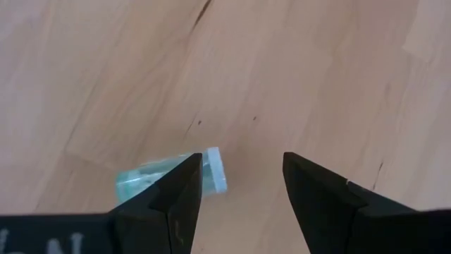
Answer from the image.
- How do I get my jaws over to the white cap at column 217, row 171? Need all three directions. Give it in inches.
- Left 0.6 inches, down 0.9 inches, forward 1.3 inches.
